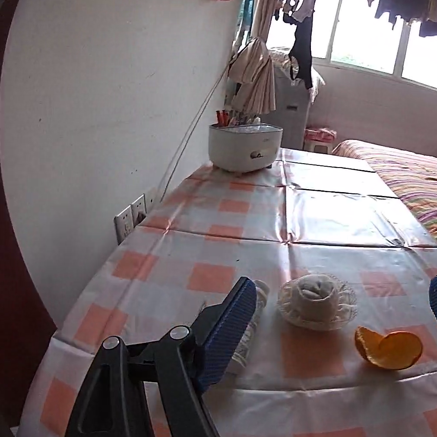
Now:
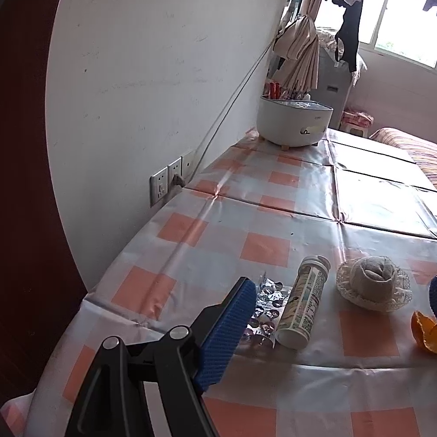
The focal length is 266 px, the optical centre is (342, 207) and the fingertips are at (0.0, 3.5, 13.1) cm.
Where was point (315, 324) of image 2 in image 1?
[253, 349]
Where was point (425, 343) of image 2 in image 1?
[371, 359]
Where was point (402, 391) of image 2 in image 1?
[349, 411]
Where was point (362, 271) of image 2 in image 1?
[298, 291]
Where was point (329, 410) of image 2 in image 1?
[271, 433]
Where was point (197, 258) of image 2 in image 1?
[148, 291]
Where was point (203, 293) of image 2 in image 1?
[153, 324]
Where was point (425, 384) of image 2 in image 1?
[377, 402]
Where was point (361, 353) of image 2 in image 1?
[303, 375]
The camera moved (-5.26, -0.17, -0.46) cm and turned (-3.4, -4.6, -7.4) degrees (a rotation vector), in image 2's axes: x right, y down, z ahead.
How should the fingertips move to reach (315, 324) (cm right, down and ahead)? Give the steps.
Same point in image 1: (253, 349)
Lens distortion: too large to triangulate
Depth by eye ~ 23.3 cm
Right of the camera ~ -2.6 cm
Down from the camera ~ 11.1 cm
From the fingertips = (right, down, depth) - fingertips = (-2.6, 11.1, 23.3) - (0.0, 3.5, 13.1) = (-2.6, 7.6, 10.2) cm
Would the fingertips close on that exact spot? no
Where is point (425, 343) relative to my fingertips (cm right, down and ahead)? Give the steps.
Same point in image 1: (371, 359)
Lens distortion: too large to triangulate
Depth by eye ~ 22.1 cm
Right of the camera ~ 7.9 cm
Down from the camera ~ 13.0 cm
From the fingertips = (right, down, depth) - fingertips = (7.9, 13.0, 22.1) - (0.0, 3.5, 13.1) = (7.9, 9.5, 9.0) cm
Would the fingertips close on that exact spot? no
